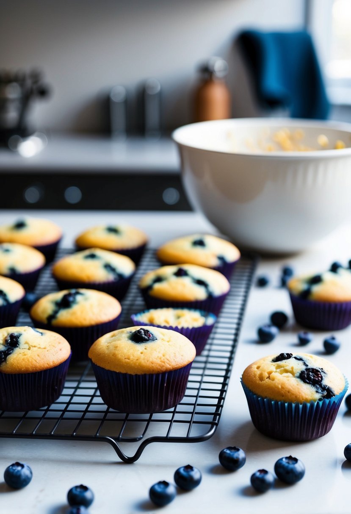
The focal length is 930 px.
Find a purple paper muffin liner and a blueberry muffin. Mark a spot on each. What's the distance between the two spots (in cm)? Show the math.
Purple paper muffin liner: at (293, 416), depth ≈ 62.0 cm
Blueberry muffin: at (142, 368), depth ≈ 65.1 cm
Gap across the image ≈ 10.5 cm
Depth gap = 65.1 - 62.0 = 3.1 cm
Straight-line distance = sqrt(gap across the image^2 + depth gap^2) = sqrt(10.5^2 + 3.1^2) = 10.9 cm
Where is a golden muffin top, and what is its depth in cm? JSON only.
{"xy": [142, 351], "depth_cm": 66.3}
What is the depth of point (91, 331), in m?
0.755
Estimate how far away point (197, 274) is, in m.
0.819
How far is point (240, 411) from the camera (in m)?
0.662
